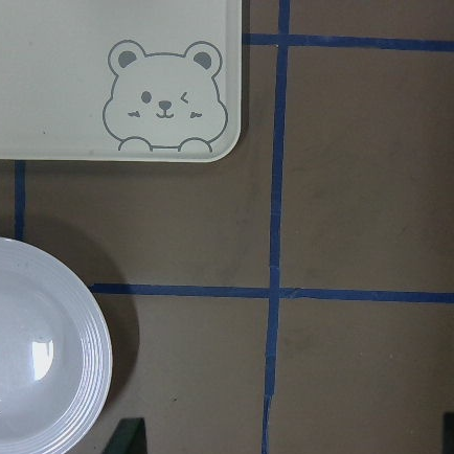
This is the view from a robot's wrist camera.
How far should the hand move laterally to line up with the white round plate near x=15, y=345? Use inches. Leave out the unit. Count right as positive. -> -10
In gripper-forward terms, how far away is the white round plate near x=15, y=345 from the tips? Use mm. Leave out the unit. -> 302
